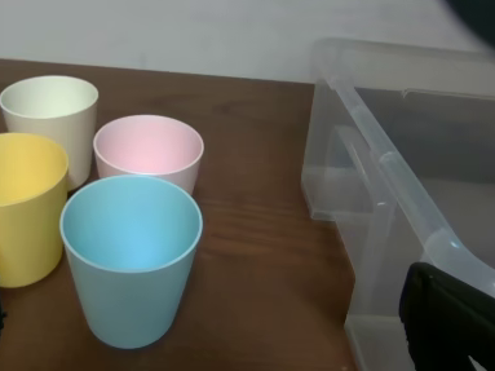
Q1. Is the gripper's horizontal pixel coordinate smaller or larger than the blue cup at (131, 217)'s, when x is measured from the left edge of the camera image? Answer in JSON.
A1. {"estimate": "larger"}

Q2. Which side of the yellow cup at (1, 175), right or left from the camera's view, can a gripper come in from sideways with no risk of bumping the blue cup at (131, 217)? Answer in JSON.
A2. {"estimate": "left"}

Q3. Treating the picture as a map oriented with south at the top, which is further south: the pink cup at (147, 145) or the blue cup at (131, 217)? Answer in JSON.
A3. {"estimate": "the pink cup"}

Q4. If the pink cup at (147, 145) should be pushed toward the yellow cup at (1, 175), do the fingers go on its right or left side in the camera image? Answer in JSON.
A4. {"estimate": "right"}

